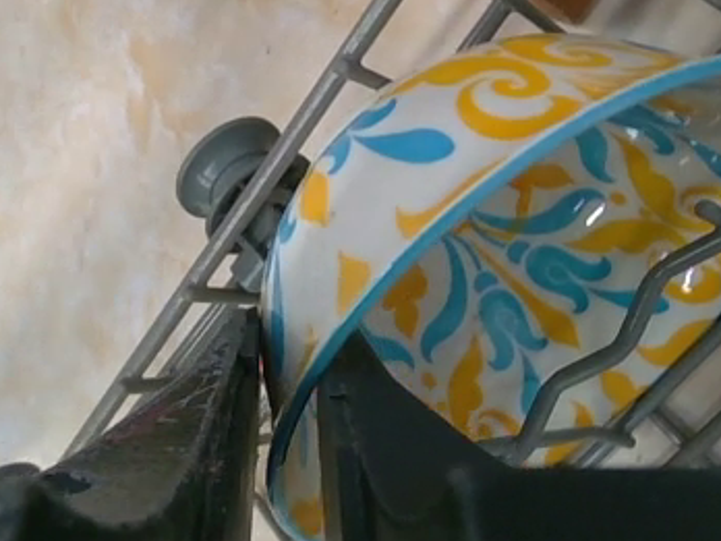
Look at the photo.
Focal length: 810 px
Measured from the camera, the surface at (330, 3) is 27 centimeters away.
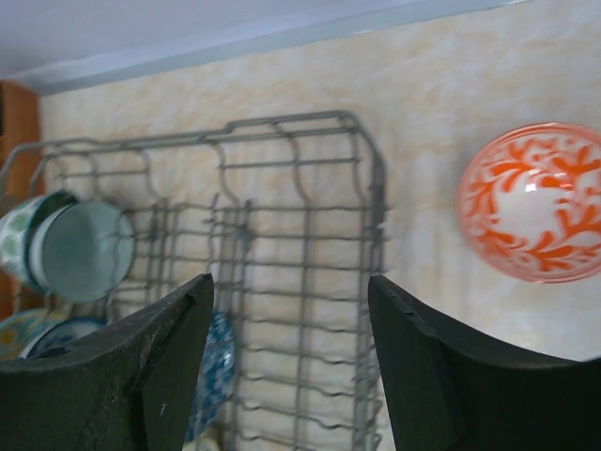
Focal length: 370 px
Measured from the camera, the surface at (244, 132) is 42 centimeters away.
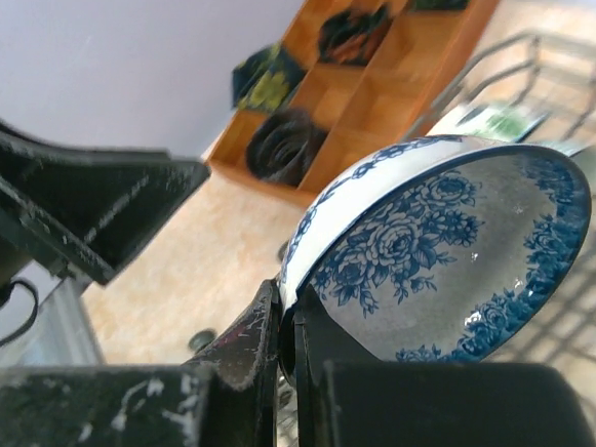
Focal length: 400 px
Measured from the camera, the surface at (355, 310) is 17 centimeters away.
